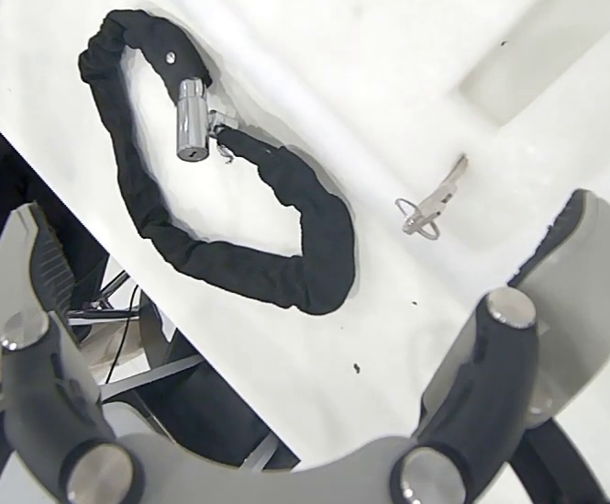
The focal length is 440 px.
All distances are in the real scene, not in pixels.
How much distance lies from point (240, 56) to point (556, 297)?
17.8 cm

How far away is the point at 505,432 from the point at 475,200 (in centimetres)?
11.9

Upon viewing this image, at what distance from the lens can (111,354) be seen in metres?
0.936

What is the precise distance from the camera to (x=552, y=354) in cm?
7.8

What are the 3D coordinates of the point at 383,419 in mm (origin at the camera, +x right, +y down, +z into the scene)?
(50, 109, 307)

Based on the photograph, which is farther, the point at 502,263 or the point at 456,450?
the point at 502,263

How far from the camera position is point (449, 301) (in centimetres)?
24.2

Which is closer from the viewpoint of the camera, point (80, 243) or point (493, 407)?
point (493, 407)

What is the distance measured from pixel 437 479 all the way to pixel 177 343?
83.1 centimetres

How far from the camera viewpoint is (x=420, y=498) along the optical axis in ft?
0.200

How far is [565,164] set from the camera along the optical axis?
0.491 feet

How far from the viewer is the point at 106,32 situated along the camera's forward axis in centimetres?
26.1

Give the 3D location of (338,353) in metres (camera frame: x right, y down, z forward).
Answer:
(0.021, 0.067, 0.306)

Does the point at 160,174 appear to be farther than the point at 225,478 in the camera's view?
Yes

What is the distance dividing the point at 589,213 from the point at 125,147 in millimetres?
304

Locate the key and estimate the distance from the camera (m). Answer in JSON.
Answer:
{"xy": [434, 199], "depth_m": 0.171}

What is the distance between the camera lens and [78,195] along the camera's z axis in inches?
16.26

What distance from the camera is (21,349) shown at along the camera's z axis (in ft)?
0.261
